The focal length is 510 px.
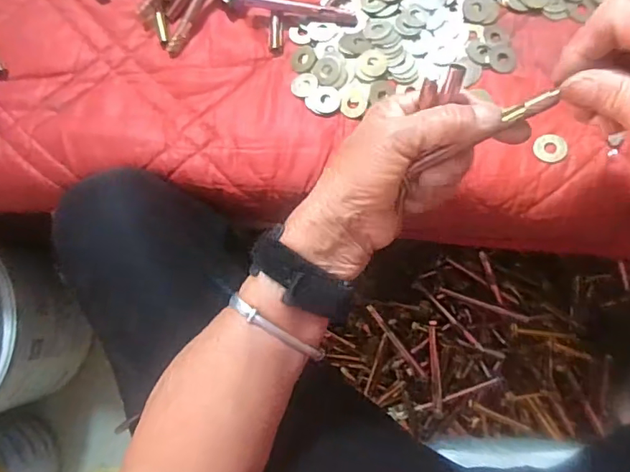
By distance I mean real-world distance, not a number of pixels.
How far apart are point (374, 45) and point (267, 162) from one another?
0.405ft

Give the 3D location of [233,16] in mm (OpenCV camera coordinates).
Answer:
(-68, -181, 409)

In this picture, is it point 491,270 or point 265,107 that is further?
point 491,270

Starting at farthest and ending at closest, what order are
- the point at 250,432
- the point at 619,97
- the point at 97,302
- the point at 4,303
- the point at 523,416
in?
the point at 523,416 → the point at 4,303 → the point at 97,302 → the point at 250,432 → the point at 619,97

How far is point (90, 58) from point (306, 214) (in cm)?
25.6

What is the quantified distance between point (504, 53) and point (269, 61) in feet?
0.587

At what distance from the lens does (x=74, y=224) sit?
335 millimetres

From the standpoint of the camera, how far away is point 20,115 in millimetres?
402

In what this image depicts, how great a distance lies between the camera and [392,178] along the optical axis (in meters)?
0.287

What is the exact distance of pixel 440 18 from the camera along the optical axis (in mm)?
394

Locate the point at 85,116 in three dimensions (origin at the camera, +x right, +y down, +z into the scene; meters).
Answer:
(-0.188, -0.098, 0.403)

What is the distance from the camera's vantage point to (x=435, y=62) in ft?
1.270

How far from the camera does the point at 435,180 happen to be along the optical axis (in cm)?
30.4

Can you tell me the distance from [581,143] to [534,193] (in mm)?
47

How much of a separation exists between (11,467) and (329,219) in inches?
27.21

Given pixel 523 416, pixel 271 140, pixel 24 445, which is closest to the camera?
pixel 271 140

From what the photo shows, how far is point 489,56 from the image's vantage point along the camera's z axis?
387 millimetres

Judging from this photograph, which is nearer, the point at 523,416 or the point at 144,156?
the point at 144,156

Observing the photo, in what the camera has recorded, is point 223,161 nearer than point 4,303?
Yes

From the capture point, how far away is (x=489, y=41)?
38.9 cm

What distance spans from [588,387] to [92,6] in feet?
2.405

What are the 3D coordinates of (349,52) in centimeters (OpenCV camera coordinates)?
(2.6, -14.3, 39.1)

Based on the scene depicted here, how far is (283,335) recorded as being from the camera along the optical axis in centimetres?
30.6
